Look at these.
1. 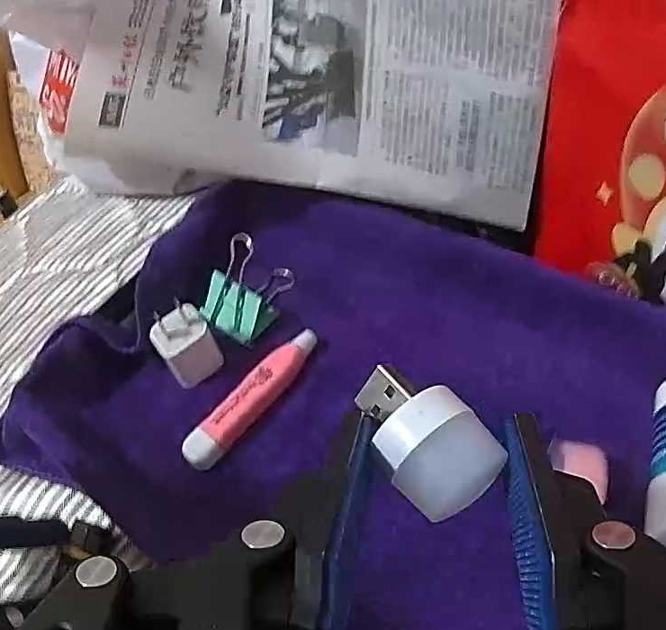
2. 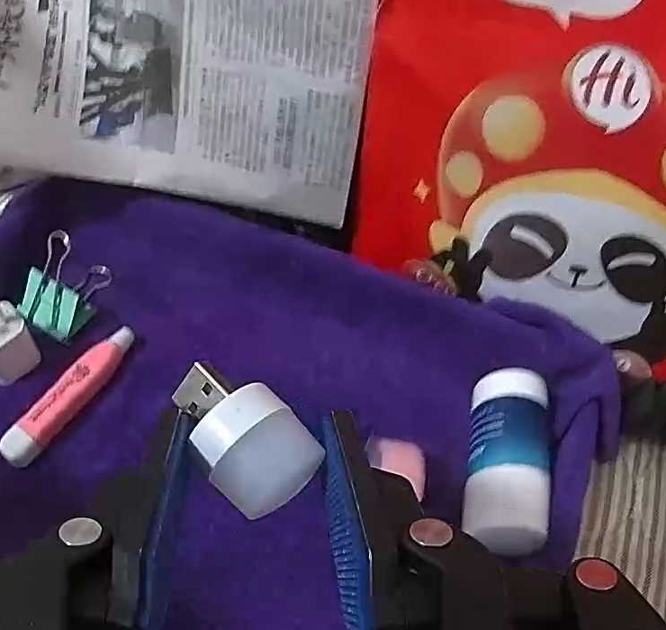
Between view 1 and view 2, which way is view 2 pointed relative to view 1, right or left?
right
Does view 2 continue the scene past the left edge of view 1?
no
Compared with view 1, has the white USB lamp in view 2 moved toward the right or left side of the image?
left
